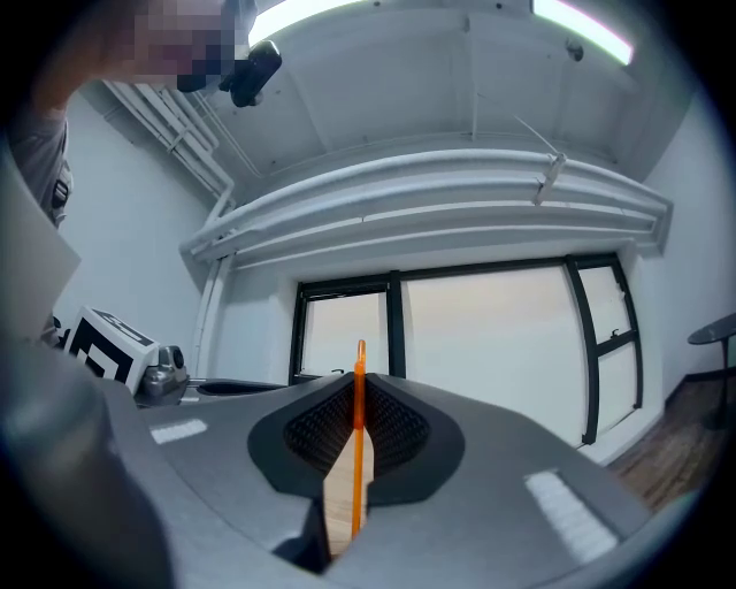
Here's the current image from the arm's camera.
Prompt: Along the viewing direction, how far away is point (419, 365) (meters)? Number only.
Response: 1.17

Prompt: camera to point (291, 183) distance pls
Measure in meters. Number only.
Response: 1.67

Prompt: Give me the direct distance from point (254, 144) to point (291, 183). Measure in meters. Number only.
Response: 0.68

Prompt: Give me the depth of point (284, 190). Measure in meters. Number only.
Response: 0.87

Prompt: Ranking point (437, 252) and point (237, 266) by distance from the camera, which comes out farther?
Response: point (237, 266)

